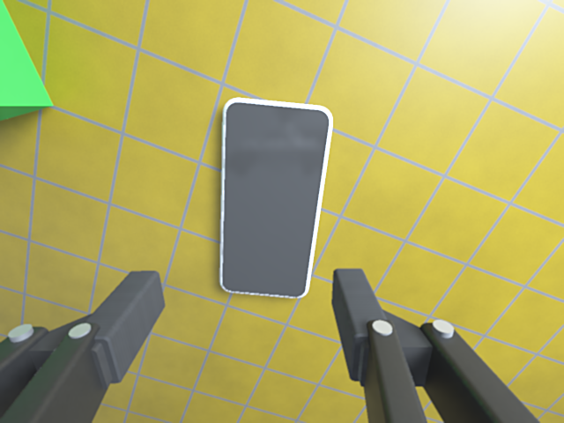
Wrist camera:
1. Checking: how far is the phone at (270, 195) from my camera right now? Round it. Write numbers in words.
Eight inches
2. What distance separates the spot at (174, 325) from the camera? Round it. Write numbers in words.
Ten inches
3. What's the distance to the spot at (329, 327) from the camera position? Round it. Write numbers in words.
Ten inches
4. Less than 20 inches from the camera: is that where the spot at (281, 313) is?
Yes
5. I want to know how far the spot at (4, 293) is from the camera. Round it. Write numbers in words.
Ten inches
6. Any idea how far the spot at (160, 410) is from the phone at (270, 195)? Round it. Write numbers in words.
Ten inches
7. What is the Euclidean distance between the spot at (174, 325) and the spot at (197, 340)? Round it. Write numbers in words.
One inch
